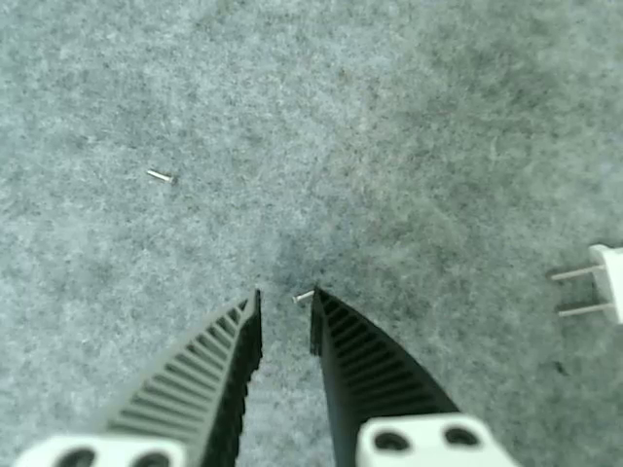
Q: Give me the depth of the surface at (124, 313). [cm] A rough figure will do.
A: 13 cm
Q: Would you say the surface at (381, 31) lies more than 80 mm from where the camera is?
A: Yes
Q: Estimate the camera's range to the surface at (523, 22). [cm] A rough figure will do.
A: 13 cm
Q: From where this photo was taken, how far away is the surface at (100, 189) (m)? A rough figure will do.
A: 0.13 m
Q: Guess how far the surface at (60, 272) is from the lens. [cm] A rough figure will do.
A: 13 cm
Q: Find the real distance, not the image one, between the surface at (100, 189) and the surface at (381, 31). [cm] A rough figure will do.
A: 9 cm
